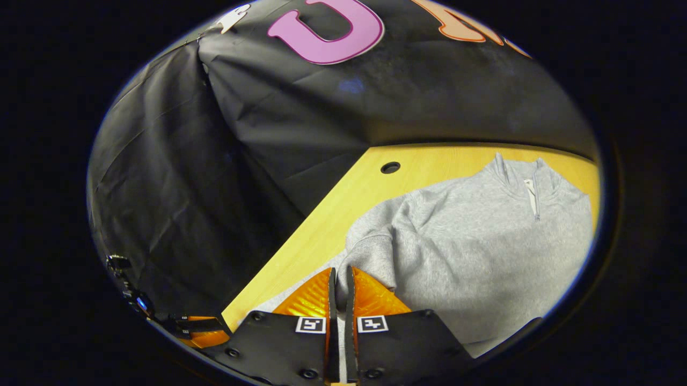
Weighing the point at (319, 132) against the point at (440, 288) for camera distance, the nearer is the point at (440, 288).
Of the point at (391, 209) and the point at (437, 252), the one in front from the camera's view is the point at (437, 252).
Looking through the camera, the point at (366, 289) is about 4 inches away.
In camera coordinates, the point at (397, 179) has a depth of 15 inches.
